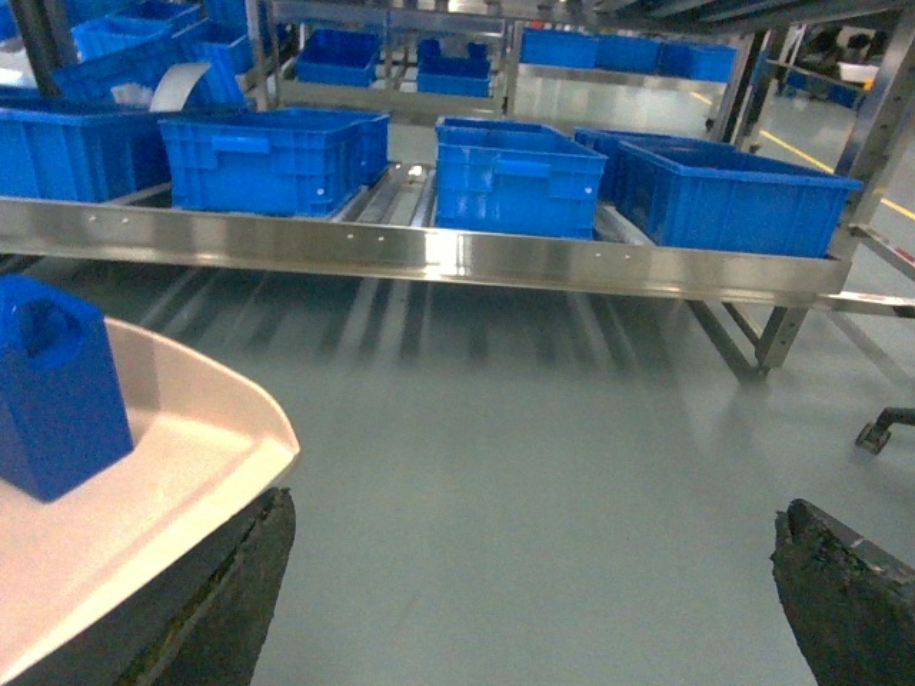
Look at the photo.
how far do I still have to push forward to be even with the tray @ column 215, row 439 5.9 in
Is the tray @ column 215, row 439 located on the left relative to the gripper in this image? yes
